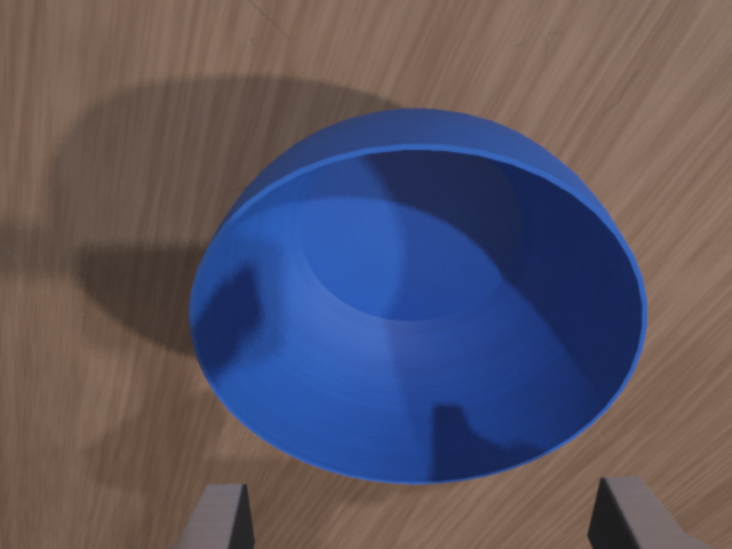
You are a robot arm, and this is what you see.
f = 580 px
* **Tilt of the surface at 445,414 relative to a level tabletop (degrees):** 76 degrees
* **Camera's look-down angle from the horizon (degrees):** 54 degrees
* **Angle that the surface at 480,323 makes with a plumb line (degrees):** 41 degrees
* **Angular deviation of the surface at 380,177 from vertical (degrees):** 90 degrees
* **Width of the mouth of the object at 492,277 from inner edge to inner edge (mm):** 104 mm
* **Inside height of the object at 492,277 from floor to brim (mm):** 51 mm
